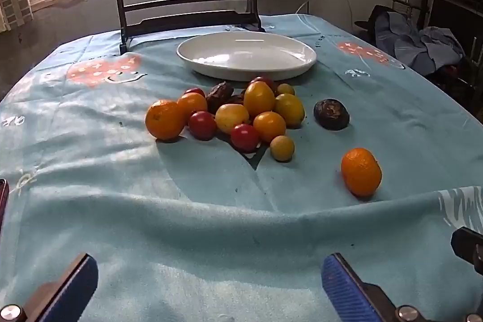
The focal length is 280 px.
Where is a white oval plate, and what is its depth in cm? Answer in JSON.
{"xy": [242, 56], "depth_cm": 50.0}
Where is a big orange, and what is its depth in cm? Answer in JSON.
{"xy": [361, 172], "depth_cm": 21.6}
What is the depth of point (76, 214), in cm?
22.9
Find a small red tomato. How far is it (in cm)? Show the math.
Position in the image: (202, 123)
Opposite edges: (202, 111), (202, 140)
Size in the image = 140 - 111 = 29 px
Physical size ≈ 3.3 cm
Depth = focal length * physical size / size in the image = 280 * 3.3 / 29 = 31.9 cm
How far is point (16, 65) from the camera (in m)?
1.085
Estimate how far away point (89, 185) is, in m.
0.262
